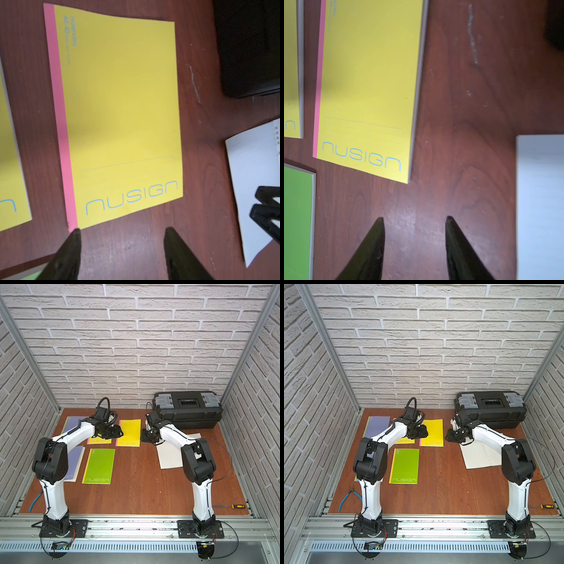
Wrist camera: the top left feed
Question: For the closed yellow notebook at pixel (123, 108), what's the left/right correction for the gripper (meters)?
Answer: About 0.003 meters left.

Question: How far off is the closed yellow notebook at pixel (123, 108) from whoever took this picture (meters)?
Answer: Approximately 0.185 meters.

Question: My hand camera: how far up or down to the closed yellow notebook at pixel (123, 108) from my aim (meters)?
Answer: I'd say 0.037 meters up.

